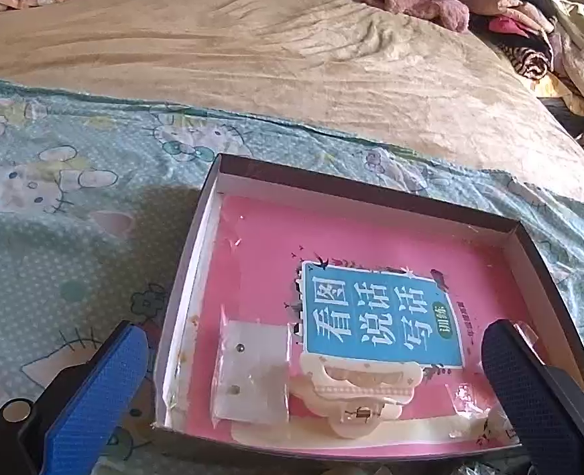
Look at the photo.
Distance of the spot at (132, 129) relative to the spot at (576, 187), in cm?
roughly 68.3 centimetres
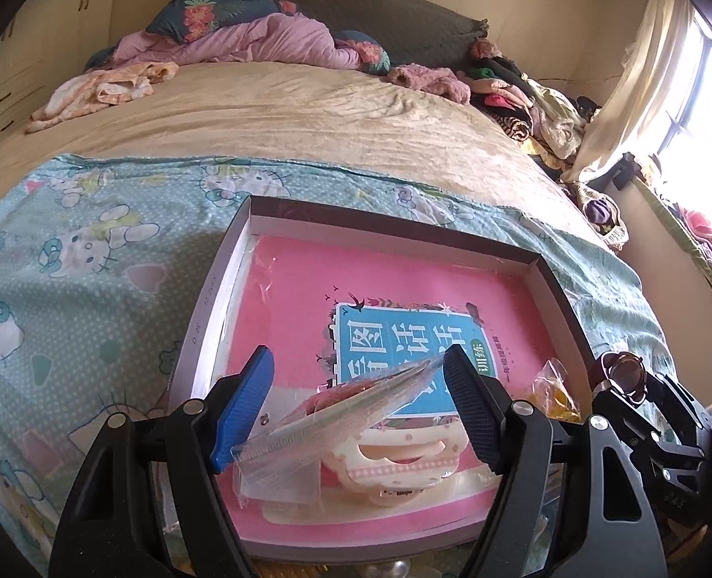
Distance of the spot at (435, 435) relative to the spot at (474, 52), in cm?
roughly 207.2 centimetres
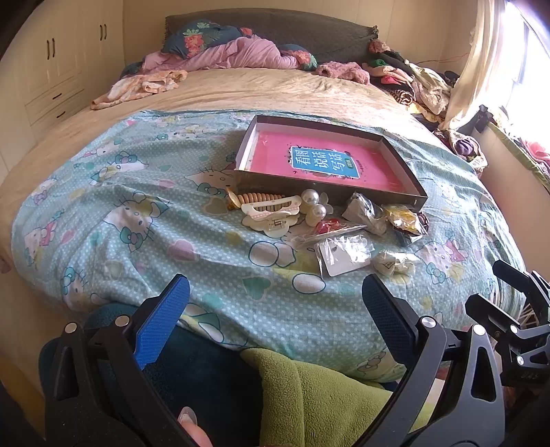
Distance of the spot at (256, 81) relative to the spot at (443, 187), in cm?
roughly 90.5 centimetres
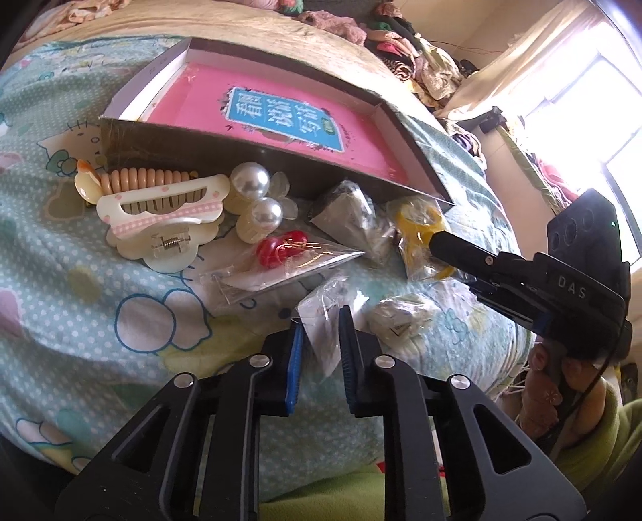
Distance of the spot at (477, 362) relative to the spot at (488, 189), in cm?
roughly 46.3 centimetres
